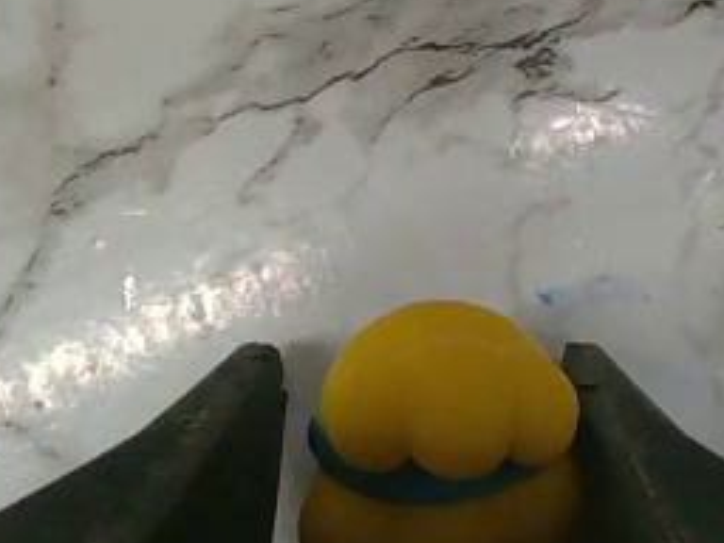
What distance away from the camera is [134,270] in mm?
161

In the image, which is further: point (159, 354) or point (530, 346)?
point (159, 354)

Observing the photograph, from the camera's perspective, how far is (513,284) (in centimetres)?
15.3

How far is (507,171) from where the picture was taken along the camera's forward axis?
154 millimetres

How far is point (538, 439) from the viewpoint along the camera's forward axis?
0.384ft

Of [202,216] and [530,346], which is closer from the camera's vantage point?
[530,346]

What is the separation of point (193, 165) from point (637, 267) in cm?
6.4

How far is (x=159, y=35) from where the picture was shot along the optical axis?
16.2 centimetres

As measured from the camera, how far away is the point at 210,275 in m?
0.16

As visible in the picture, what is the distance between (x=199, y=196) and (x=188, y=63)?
0.063ft

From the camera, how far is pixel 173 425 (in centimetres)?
11.8

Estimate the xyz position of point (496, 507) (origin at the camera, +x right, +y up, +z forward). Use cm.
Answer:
(1.5, -2.5, 12.0)

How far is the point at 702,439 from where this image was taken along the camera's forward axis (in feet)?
0.49

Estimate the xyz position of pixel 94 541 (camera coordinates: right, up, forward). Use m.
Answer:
(-0.020, -0.021, 0.088)

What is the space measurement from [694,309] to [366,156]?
0.165 ft

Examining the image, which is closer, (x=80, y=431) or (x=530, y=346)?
(x=530, y=346)

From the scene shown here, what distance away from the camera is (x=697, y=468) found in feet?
0.32

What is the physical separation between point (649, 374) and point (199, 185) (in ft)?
0.23

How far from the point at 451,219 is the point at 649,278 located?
2.9 centimetres

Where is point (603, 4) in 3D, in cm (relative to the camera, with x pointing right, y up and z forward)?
(3.4, 3.8, 15.3)
